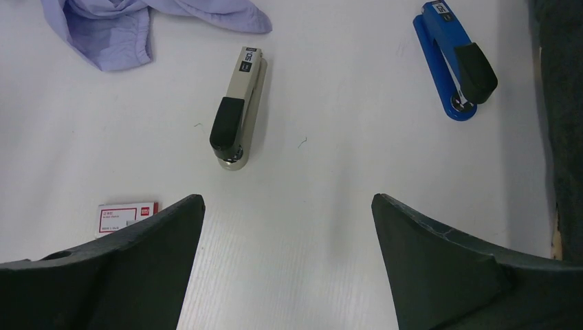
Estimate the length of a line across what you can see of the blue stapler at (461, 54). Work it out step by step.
Physical span ~ 5.8 cm
Opposite edges: (430, 67), (479, 48)
Apparent span = sqrt((479 - 430)**2 + (67 - 48)**2) = 53 px
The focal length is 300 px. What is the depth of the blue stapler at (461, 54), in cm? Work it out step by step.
Distance = focal length * physical span / apparent span = 300 * 5.8 / 53 = 32.8 cm
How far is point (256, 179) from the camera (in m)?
0.356
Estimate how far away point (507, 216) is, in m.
0.328
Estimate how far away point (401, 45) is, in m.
0.388
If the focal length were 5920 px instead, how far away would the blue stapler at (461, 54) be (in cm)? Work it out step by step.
Distance = focal length * physical span / apparent span = 5920 * 5.8 / 53 = 647.8 cm
